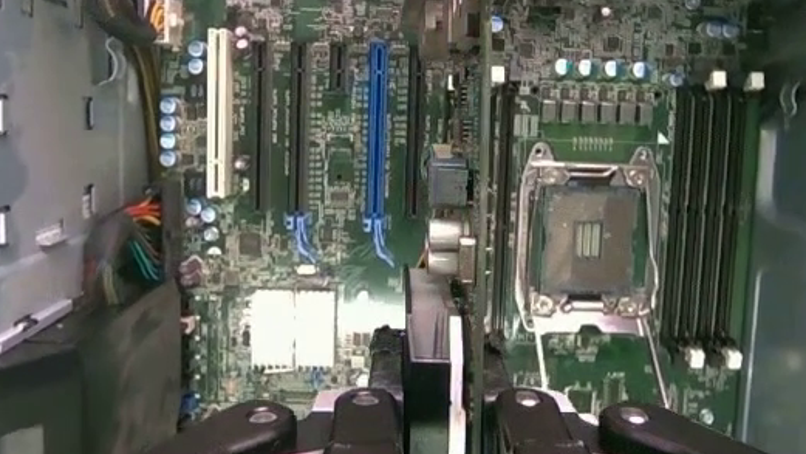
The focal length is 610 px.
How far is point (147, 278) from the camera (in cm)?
30.3
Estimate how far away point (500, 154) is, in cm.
32.4
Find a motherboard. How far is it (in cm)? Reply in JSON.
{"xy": [310, 123], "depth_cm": 32.4}
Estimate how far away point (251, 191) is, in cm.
32.5
